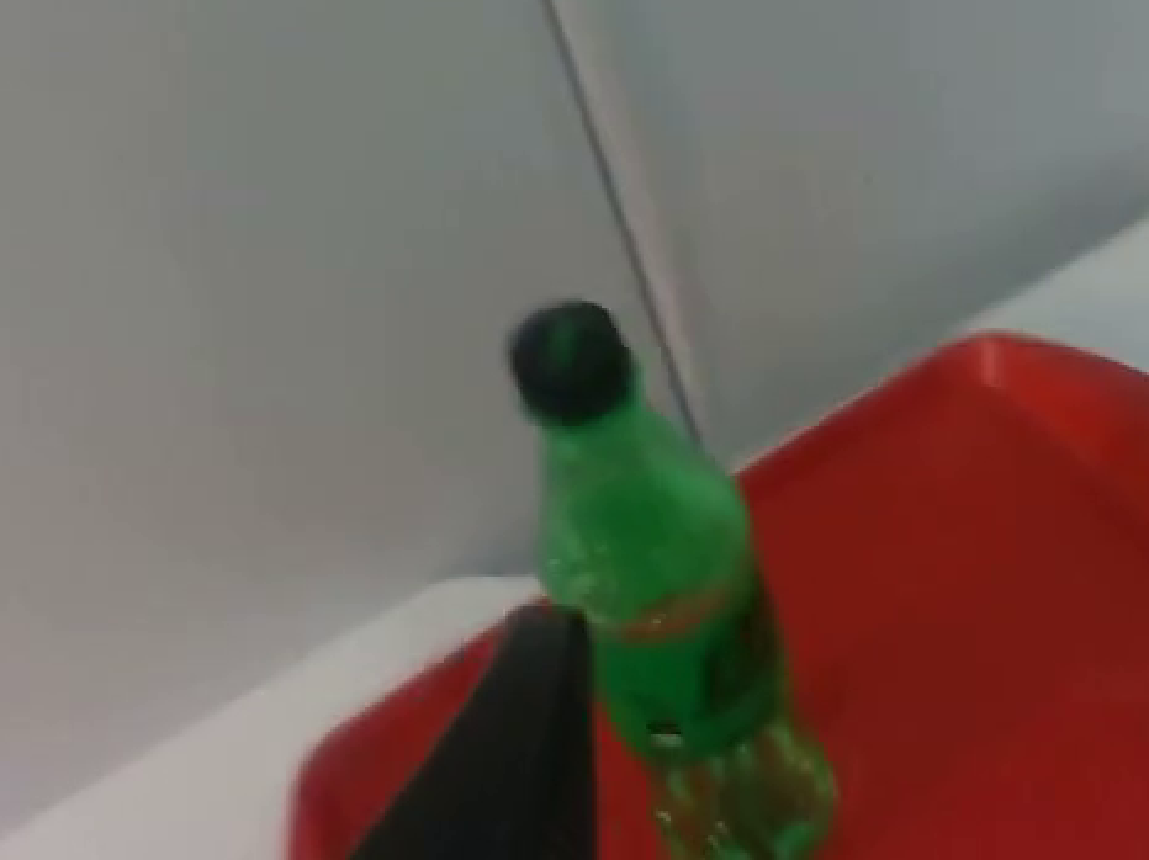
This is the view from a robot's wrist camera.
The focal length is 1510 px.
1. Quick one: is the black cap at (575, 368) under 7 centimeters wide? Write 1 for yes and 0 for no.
1
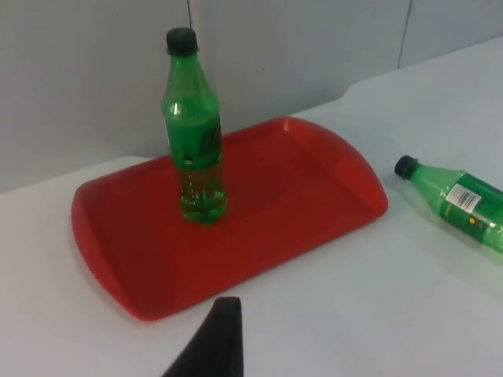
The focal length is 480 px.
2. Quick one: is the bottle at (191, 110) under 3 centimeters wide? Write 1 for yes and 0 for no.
0
